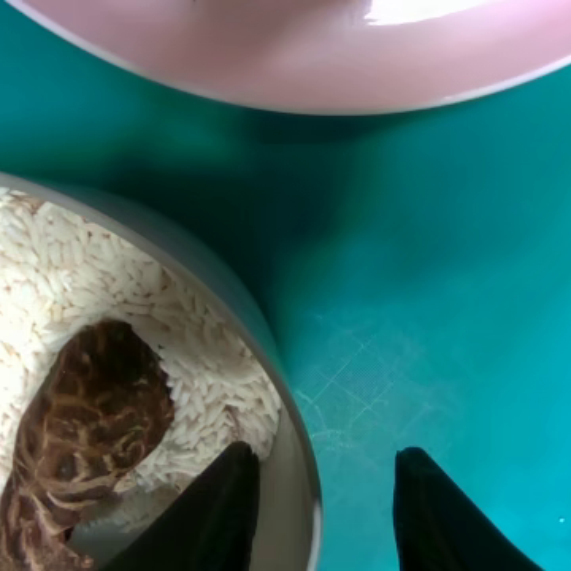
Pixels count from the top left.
- jaw alignment to the brown scrap seen at <91, 429> (centimeters; positive means right and up): -4.6, 0.3
- depth reading for the brown scrap seen at <91, 429> (centimeters): 10.1
